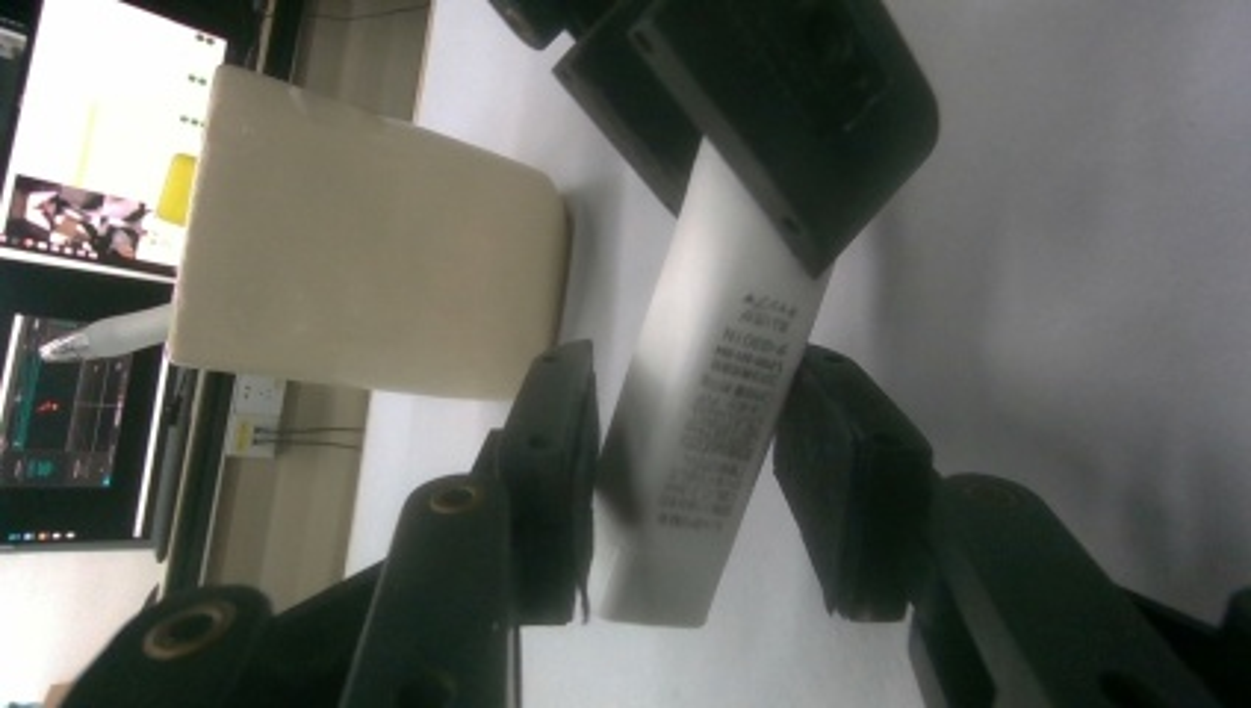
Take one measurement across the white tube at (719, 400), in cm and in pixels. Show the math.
True size ≈ 2.2 cm
Edges: (630, 372), (774, 418)
Apparent size = sqrt((774 - 630)^2 + (418 - 372)^2) = 151 px
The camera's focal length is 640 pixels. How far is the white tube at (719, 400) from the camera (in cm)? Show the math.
Depth = focal length * true size / apparent size = 640 * 2.2 / 151 = 9.3 cm
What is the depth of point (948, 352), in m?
0.111
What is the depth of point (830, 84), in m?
0.074
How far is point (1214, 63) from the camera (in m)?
0.087
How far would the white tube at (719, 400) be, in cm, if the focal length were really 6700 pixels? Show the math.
Depth = focal length * true size / apparent size = 6700 * 2.2 / 151 = 97.6 cm
